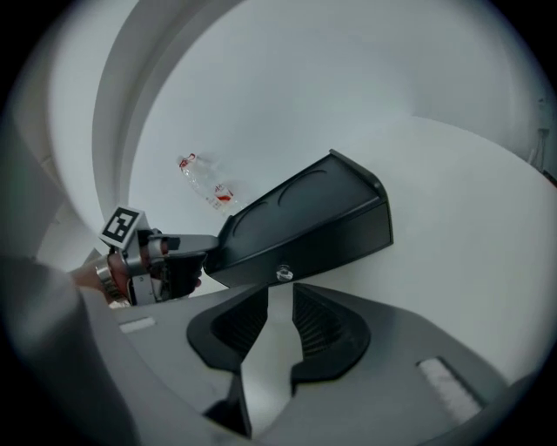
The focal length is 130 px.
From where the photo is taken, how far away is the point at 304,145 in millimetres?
360

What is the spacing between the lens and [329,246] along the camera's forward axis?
0.388 feet

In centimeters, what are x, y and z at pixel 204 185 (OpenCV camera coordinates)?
(-25.9, -12.5, 41.3)

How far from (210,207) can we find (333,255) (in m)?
0.586

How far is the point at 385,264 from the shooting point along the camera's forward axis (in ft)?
0.380

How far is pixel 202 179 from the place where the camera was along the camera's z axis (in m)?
0.417

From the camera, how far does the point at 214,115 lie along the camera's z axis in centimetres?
30.9

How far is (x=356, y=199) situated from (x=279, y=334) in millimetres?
174

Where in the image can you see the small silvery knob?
(285,273)

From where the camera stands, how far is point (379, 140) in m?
0.256

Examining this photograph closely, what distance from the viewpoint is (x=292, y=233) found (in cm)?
12.2

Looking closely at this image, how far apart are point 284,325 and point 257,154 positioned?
0.435m

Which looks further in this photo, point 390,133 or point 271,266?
point 390,133

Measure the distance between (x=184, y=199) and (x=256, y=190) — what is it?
368 millimetres

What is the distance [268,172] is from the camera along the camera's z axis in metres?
0.432

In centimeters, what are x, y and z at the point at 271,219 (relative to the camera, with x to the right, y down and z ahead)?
(-0.9, -0.1, 16.3)

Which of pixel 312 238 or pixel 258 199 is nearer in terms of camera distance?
pixel 312 238

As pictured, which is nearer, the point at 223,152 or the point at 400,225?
the point at 400,225
